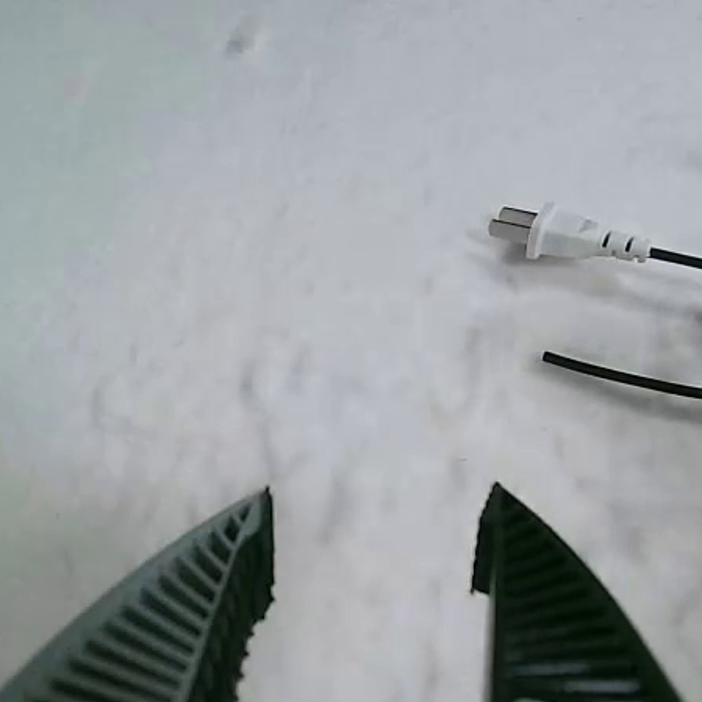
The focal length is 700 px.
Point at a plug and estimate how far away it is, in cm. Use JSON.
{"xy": [558, 233], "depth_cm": 23.7}
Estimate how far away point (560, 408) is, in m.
0.22
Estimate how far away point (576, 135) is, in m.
0.28
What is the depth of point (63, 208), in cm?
28.6
